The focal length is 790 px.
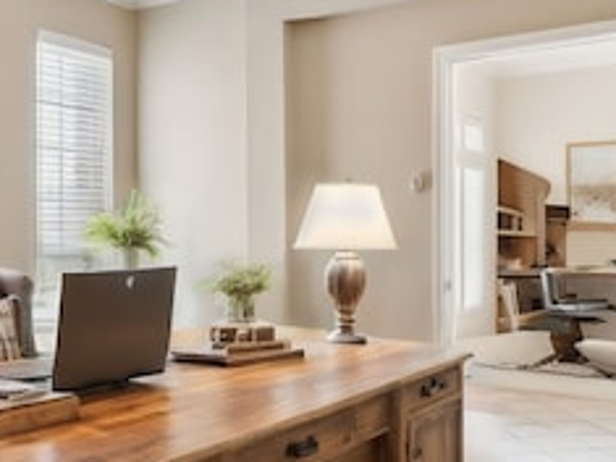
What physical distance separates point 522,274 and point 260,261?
3.58 metres

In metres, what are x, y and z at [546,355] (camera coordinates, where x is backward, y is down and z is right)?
(-6.89, 1.08, 2.05)

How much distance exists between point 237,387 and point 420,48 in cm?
290

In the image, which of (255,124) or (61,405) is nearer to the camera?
(61,405)

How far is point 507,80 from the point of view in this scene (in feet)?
26.8

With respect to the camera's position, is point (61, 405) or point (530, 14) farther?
point (530, 14)

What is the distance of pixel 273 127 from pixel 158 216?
1.11m

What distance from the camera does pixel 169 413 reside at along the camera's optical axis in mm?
1729

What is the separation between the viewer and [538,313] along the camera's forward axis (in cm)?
772

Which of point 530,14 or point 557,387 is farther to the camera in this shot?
point 557,387

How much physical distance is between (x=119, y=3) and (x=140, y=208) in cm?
145

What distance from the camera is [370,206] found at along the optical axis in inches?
114

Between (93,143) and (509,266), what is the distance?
4258 mm

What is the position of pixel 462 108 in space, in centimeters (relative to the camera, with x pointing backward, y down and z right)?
(-703, -107, 135)

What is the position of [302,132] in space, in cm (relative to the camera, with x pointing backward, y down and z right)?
(-485, -60, -4)

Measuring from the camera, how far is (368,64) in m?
4.62

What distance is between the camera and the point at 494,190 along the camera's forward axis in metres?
7.15

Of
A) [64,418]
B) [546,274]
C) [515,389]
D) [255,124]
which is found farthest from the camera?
[546,274]

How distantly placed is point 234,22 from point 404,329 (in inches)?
87.8

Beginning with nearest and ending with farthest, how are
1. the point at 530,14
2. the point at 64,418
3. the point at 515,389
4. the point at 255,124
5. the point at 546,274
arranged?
the point at 64,418
the point at 530,14
the point at 255,124
the point at 515,389
the point at 546,274

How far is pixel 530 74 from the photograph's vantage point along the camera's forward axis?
8017mm

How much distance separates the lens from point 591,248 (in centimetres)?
794

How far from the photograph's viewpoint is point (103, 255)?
5178mm
